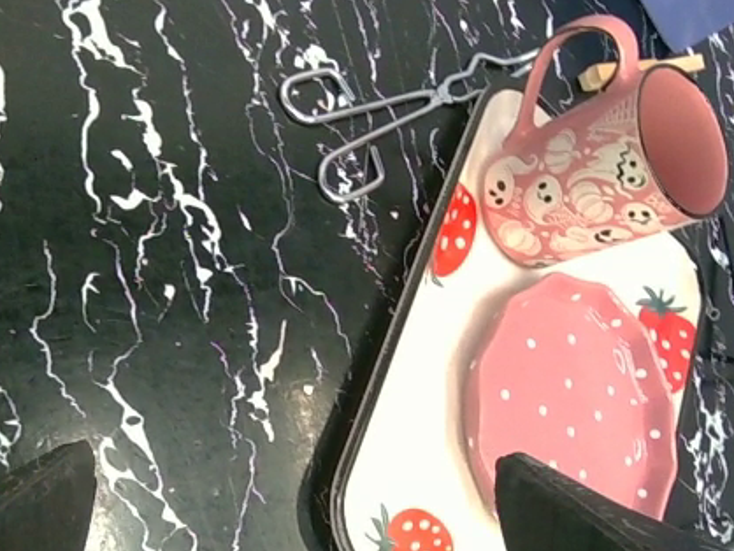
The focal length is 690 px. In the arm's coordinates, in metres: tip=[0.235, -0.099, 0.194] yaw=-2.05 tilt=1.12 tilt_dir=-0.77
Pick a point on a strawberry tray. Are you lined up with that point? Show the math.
Strawberry tray: at (415, 525)
Where the gripper would land if it went straight down: (90, 478)
Offset right in the image ≈ 0.183 m
Offset up in the image ≈ -0.023 m
Image right, in the arm's axes = (cos(yaw), sin(yaw)) = (cos(-2.05), sin(-2.05)) = (-0.461, -0.887)
Image up, in the arm's axes = (-sin(yaw), cos(yaw)) = (0.887, -0.461)
Move = offset right × image right + offset up × image up = 0.183 × (-0.461, -0.887) + (-0.023) × (0.887, -0.461) = (-0.105, -0.152) m
Target = tip + move = (0.235, -0.099) + (-0.105, -0.152) = (0.130, -0.251) m
Length of the move = √((-0.105)² + (-0.152)²) = 0.185 m
Lined up (within 0.02 m)? 0.185 ≥ 0.02, so no
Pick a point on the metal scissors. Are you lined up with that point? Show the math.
Metal scissors: at (450, 92)
Where the gripper would land if it went straight down: (90, 478)
Offset right in the image ≈ 0.217 m
Offset up in the image ≈ 0.259 m
Image right, in the arm's axes = (cos(yaw), sin(yaw)) = (cos(-2.05), sin(-2.05)) = (-0.461, -0.887)
Image up, in the arm's axes = (-sin(yaw), cos(yaw)) = (0.887, -0.461)
Move = offset right × image right + offset up × image up = 0.217 × (-0.461, -0.887) + 0.259 × (0.887, -0.461) = (0.130, -0.312) m
Target = tip + move = (0.235, -0.099) + (0.130, -0.312) = (0.365, -0.411) m
Length of the move = √(0.130² + (-0.312)²) = 0.338 m
Lined up (within 0.02 m)? 0.338 ≥ 0.02, so no
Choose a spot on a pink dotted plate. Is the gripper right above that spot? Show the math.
Pink dotted plate: at (568, 390)
Where the gripper would land if it went straight down: (90, 478)
Offset right in the image ≈ 0.307 m
Offset up in the image ≈ 0.065 m
Image right, in the arm's axes = (cos(yaw), sin(yaw)) = (cos(-2.05), sin(-2.05)) = (-0.461, -0.887)
Image up, in the arm's axes = (-sin(yaw), cos(yaw)) = (0.887, -0.461)
Move = offset right × image right + offset up × image up = 0.307 × (-0.461, -0.887) + 0.065 × (0.887, -0.461) = (-0.084, -0.302) m
Target = tip + move = (0.235, -0.099) + (-0.084, -0.302) = (0.151, -0.401) m
Length of the move = √((-0.084)² + (-0.302)²) = 0.313 m
Lined up (within 0.02 m)? 0.313 ≥ 0.02, so no
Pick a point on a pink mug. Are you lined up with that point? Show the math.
Pink mug: at (629, 165)
Where the gripper would land if it went straight down: (90, 478)
Offset right in the image ≈ 0.238 m
Offset up in the image ≈ 0.165 m
Image right, in the arm's axes = (cos(yaw), sin(yaw)) = (cos(-2.05), sin(-2.05)) = (-0.461, -0.887)
Image up, in the arm's axes = (-sin(yaw), cos(yaw)) = (0.887, -0.461)
Move = offset right × image right + offset up × image up = 0.238 × (-0.461, -0.887) + 0.165 × (0.887, -0.461) = (0.037, -0.287) m
Target = tip + move = (0.235, -0.099) + (0.037, -0.287) = (0.272, -0.386) m
Length of the move = √(0.037² + (-0.287)²) = 0.289 m
Lined up (within 0.02 m)? 0.289 ≥ 0.02, so no
